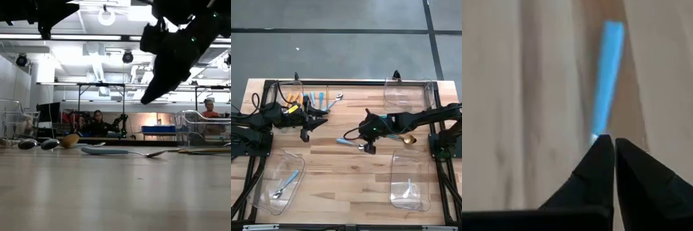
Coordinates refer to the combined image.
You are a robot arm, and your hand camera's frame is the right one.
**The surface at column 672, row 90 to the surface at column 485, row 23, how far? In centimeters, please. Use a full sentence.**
In the real scene, the surface at column 672, row 90 and the surface at column 485, row 23 are separated by 15.7 cm, point to point.

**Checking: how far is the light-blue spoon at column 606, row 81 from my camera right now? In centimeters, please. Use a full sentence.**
In this image, the depth of the light-blue spoon at column 606, row 81 is roughly 21.1 cm.

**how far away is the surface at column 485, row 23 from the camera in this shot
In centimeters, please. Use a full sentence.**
From the viewpoint of this photo, the surface at column 485, row 23 is 23.8 cm away.

